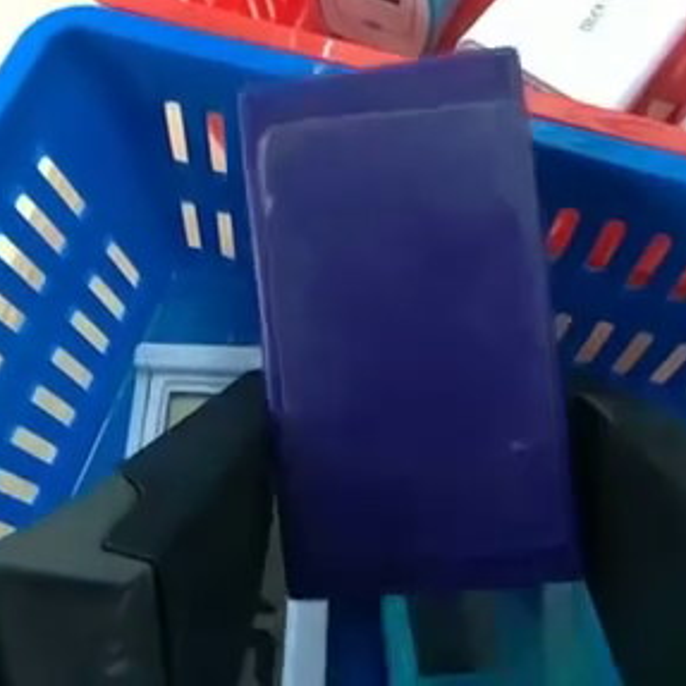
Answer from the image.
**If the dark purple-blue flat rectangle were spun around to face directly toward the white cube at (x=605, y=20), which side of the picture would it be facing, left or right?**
right

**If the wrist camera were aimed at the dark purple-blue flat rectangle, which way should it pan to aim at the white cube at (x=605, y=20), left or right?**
right

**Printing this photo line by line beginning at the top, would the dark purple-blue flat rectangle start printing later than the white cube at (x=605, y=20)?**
yes

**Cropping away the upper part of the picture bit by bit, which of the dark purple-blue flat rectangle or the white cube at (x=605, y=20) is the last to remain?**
the dark purple-blue flat rectangle

